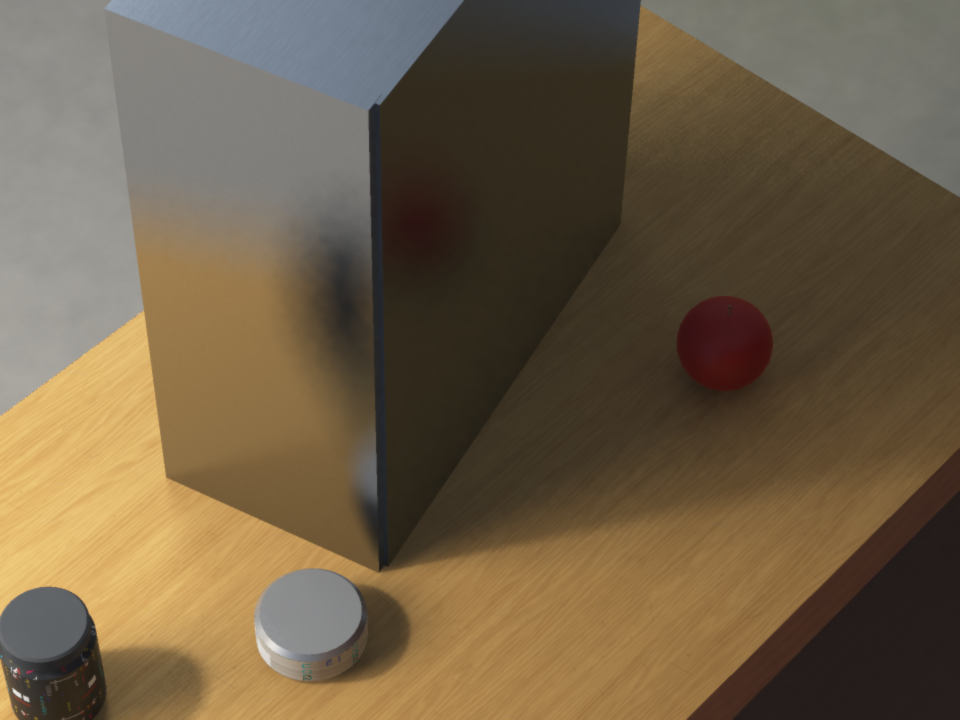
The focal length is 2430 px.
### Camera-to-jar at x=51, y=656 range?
1.72 m.

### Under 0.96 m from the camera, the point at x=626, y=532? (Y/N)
N.

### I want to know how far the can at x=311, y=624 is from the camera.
1.82 m.

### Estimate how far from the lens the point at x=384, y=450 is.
1.79 m.

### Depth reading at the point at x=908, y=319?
2.07 m.

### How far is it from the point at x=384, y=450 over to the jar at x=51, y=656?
0.28 m.

